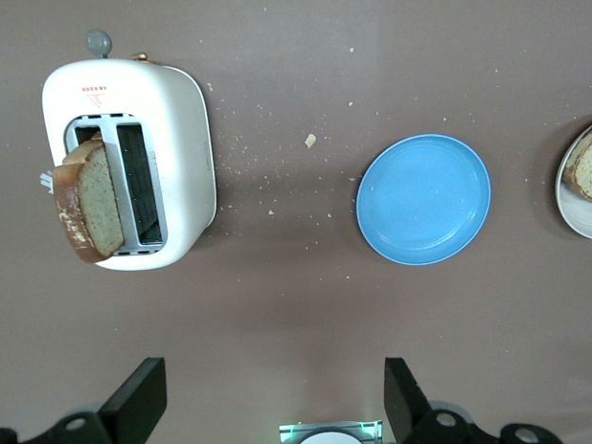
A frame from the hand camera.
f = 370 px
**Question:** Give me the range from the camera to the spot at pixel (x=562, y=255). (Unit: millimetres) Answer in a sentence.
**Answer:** The spot at pixel (x=562, y=255) appears at a camera distance of 597 millimetres.

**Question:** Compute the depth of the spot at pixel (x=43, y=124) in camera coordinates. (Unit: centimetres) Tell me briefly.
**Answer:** The spot at pixel (x=43, y=124) sits 52.2 centimetres from the camera.

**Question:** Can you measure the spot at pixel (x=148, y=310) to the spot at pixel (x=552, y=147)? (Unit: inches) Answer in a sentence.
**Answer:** The straight-line distance between the spot at pixel (x=148, y=310) and the spot at pixel (x=552, y=147) is 26.8 inches.

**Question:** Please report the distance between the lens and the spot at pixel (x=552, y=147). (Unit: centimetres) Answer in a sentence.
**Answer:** In this image, the depth of the spot at pixel (x=552, y=147) is roughly 54.3 centimetres.

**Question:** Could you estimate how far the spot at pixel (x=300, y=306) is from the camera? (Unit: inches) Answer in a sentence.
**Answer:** The range from the camera to the spot at pixel (x=300, y=306) is 24.3 inches.

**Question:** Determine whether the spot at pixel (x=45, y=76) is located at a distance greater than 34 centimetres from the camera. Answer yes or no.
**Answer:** yes

